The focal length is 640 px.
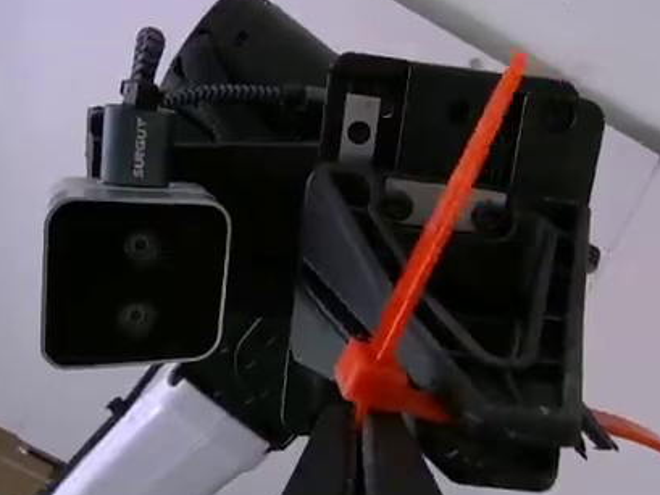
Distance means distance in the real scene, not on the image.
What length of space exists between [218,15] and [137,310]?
0.12m

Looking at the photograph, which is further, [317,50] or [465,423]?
[317,50]

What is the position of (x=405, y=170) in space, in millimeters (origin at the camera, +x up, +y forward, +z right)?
(20, 159, 19)

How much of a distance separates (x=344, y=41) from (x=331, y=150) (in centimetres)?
73.2

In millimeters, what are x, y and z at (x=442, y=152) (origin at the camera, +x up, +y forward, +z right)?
(24, 157, 29)

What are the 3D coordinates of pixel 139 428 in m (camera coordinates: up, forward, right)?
(-0.079, 0.287, -0.083)

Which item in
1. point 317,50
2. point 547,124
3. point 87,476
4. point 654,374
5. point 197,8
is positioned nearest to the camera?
point 547,124

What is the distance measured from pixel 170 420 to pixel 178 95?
141mm

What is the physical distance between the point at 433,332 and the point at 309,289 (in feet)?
0.15

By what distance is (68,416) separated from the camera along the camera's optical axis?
34.55 inches

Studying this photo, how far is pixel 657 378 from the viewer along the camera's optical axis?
66.9cm

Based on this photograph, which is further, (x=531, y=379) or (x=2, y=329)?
(x=2, y=329)

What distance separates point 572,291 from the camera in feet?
0.39

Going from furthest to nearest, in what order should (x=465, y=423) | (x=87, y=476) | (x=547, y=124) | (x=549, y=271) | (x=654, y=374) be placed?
(x=654, y=374), (x=87, y=476), (x=547, y=124), (x=549, y=271), (x=465, y=423)

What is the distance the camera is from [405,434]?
0.08m

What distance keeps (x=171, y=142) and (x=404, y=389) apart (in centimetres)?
9.2

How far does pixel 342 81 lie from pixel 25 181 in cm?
80.4

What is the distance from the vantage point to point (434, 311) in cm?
10.8

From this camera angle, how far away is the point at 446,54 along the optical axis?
85.8 cm

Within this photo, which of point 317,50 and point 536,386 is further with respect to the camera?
point 317,50

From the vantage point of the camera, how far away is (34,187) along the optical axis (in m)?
0.85

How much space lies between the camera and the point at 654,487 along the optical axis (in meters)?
0.60

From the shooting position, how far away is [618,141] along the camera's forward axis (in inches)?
34.41
